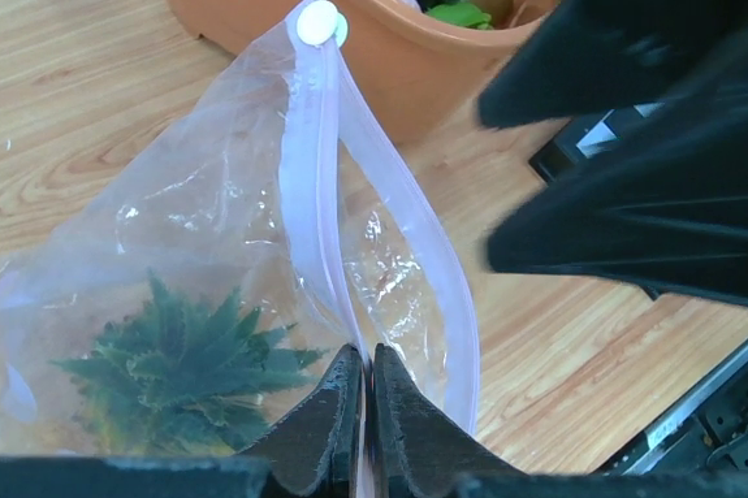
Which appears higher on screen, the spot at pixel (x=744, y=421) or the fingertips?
The fingertips

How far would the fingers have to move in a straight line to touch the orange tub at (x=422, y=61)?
Roughly 8.1 inches

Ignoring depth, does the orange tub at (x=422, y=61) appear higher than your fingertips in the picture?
Yes

